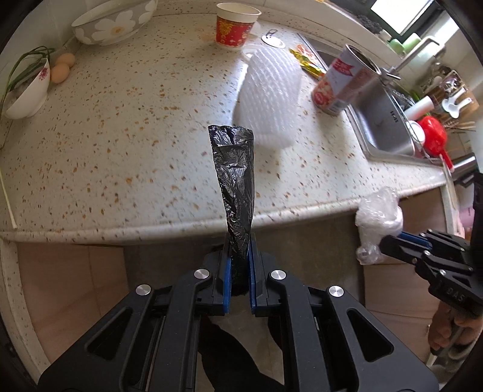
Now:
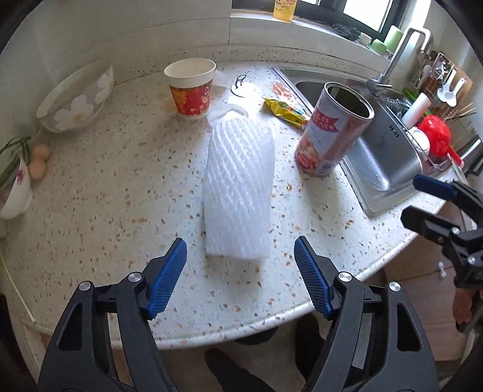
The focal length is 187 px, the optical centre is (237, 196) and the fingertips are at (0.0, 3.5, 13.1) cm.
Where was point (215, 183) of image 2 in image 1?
[258, 79]
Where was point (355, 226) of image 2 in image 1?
[355, 159]
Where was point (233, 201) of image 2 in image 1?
[274, 91]
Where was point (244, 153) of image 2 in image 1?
[285, 66]
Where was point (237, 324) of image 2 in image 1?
[255, 210]
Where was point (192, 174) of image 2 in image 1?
[227, 83]
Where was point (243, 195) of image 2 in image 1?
[282, 89]
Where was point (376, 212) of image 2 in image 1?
[374, 156]
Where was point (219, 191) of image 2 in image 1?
[261, 84]
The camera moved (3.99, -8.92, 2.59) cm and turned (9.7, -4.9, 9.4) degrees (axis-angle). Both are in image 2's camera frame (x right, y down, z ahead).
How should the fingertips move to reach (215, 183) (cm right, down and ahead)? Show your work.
Same point in image 1: (258, 79)
Lens distortion: too large to triangulate
Depth by eye ≈ 16.7 cm
Right of the camera = (x - centre x) × depth / focal length = (215 - 237) × 16.7 / 187 = -2.0 cm
Down from the camera = (y - centre y) × depth / focal length = (183 - 196) × 16.7 / 187 = -1.2 cm
From the fingertips = (right, down, depth) - fingertips = (-2.0, -1.2, 16.7) - (0.0, 3.5, 13.1) = (-2.0, -4.7, 3.6) cm
Between the fingers? no
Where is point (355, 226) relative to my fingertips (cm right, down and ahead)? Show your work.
Same point in image 1: (355, 159)
Lens distortion: too large to triangulate
Depth by eye ≈ 21.6 cm
Right of the camera ≈ 16.1 cm
Down from the camera ≈ 4.1 cm
From the fingertips = (right, down, depth) - fingertips = (16.1, 4.1, 21.6) - (0.0, 3.5, 13.1) = (16.1, 0.6, 8.5) cm
Between the fingers? no
